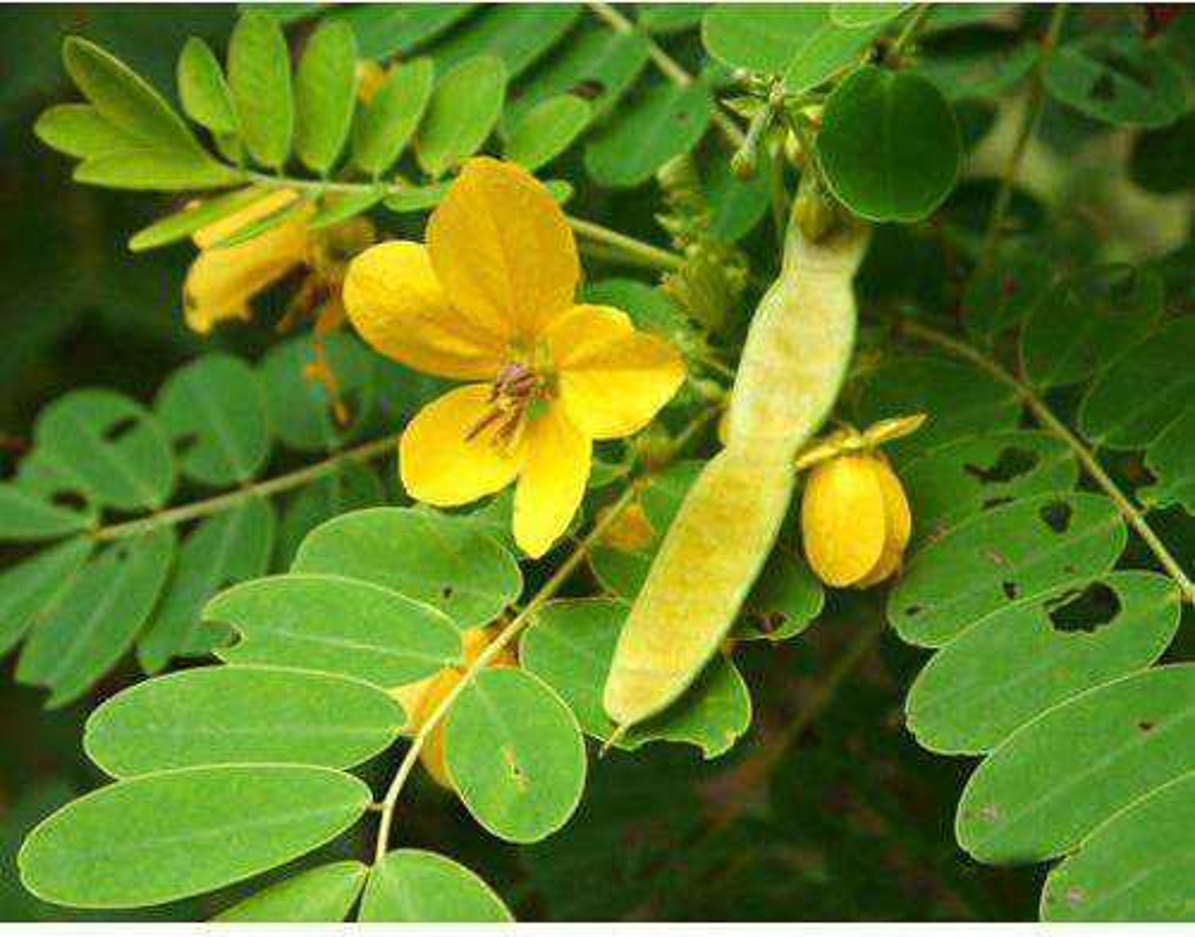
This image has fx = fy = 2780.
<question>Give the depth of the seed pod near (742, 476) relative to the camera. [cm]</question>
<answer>38.0</answer>
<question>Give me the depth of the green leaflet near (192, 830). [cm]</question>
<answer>35.2</answer>
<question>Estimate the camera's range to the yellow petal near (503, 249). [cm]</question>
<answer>38.8</answer>
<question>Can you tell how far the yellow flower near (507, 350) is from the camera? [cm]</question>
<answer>40.2</answer>
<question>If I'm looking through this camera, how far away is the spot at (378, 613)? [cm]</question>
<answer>38.6</answer>
